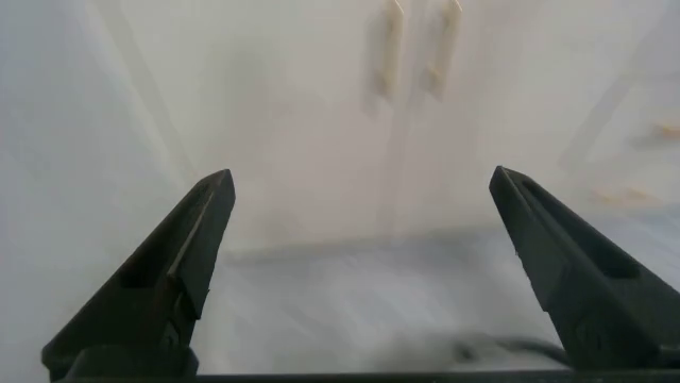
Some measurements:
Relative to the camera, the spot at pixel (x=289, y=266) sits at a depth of 975mm.
